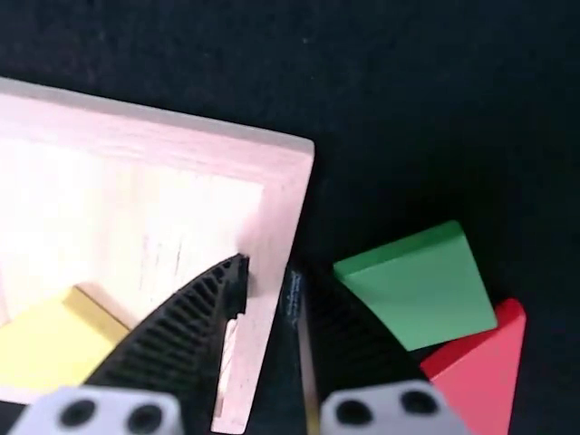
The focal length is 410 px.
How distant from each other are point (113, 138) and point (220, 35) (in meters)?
0.038

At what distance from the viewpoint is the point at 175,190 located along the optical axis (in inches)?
4.65

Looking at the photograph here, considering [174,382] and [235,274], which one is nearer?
[174,382]

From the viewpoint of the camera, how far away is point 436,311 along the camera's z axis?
4.69 inches

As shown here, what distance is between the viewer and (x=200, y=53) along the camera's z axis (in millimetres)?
98

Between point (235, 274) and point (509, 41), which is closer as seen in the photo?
point (509, 41)

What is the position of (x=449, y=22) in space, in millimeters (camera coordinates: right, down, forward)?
(36, -41, 90)

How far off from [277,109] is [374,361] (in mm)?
63

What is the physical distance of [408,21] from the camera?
91 millimetres

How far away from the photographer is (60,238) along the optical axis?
13.0 centimetres

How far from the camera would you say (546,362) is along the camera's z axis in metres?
0.146

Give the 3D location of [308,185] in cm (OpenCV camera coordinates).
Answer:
(0.7, -0.7, 11.5)

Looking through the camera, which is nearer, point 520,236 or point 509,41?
point 509,41

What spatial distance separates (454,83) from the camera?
0.097 meters

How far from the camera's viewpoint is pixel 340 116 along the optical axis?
10.4 cm

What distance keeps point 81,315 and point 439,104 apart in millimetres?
127

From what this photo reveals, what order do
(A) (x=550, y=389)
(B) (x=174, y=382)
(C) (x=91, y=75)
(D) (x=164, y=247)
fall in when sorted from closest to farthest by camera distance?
(B) (x=174, y=382) < (C) (x=91, y=75) < (D) (x=164, y=247) < (A) (x=550, y=389)

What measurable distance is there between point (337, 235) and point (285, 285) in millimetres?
22

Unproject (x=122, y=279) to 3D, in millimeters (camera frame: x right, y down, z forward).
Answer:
(-54, 23, 137)

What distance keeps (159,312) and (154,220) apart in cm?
3.3

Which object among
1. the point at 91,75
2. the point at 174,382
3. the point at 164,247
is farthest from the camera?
the point at 164,247

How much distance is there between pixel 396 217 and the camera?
0.119 meters
